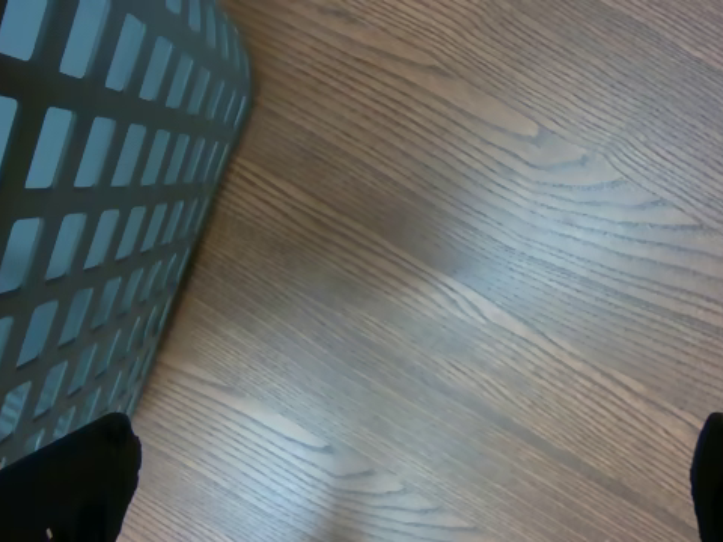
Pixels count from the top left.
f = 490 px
Q1. Distance of the surface at (26, 285) from the lens, in inches? Leave out the unit.
A1. 6.8

Q2. Could you work out the distance between the surface at (222, 482) and the surface at (389, 372), in inches? Leave out the unit.
A2. 6.6

Q3. Estimate depth: the surface at (526, 487). In inches, please. Leave out the unit.
A3. 14.6

Q4. Estimate depth: the surface at (112, 502). In inches, please. Leave out the unit.
A4. 3.8

Q5. Of the two, the surface at (446, 104) and the surface at (222, 482), which one is farther back?
A5. surface at (222, 482)

Q6. In this picture, how far from the camera is the surface at (187, 374), in inches? Leave out the unit.
A6. 15.5

